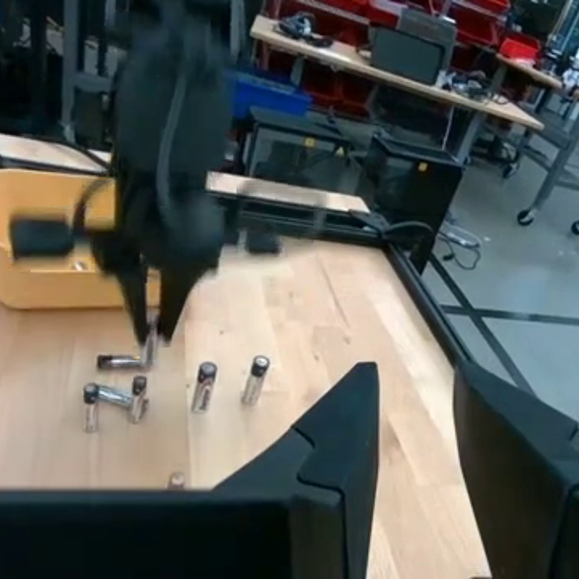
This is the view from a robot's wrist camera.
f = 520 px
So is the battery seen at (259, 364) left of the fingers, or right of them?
left
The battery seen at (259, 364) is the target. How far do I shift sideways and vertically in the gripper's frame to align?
10.3 cm to the left; 15.5 cm down
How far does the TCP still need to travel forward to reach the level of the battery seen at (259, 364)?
29.4 cm
